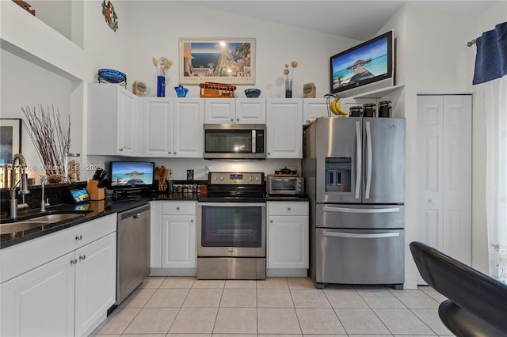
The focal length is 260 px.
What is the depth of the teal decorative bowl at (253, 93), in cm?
340.3
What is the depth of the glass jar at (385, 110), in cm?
289.8
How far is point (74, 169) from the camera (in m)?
2.687
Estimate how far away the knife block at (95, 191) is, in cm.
269.5
